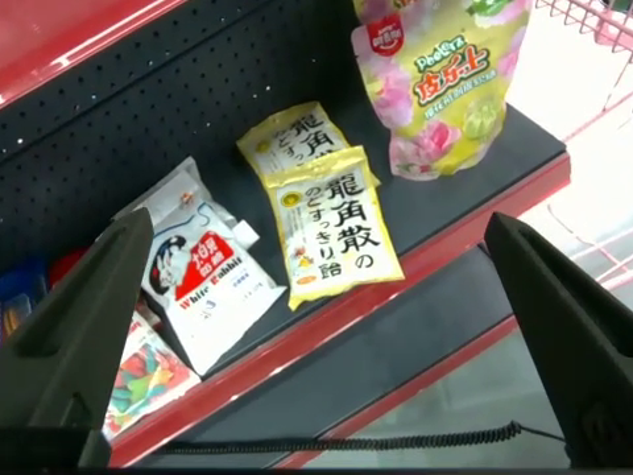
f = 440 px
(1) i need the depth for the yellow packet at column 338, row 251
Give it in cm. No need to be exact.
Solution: 49 centimeters
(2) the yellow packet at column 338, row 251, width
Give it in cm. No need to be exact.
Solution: 12 centimeters
